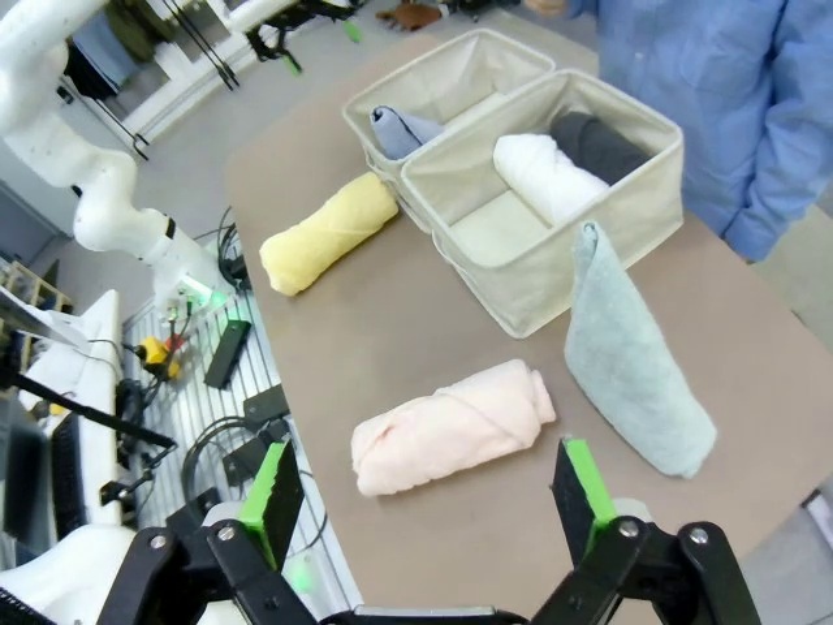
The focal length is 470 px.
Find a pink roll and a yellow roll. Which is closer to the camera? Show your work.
Pink roll: pixel (487, 417), depth ≈ 44.3 cm
Yellow roll: pixel (300, 253), depth ≈ 67.4 cm
Comparison: 44.3 < 67.4
Answer: pink roll
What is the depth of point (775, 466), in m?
0.369
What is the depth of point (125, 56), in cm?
284.2
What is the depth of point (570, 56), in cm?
211.3
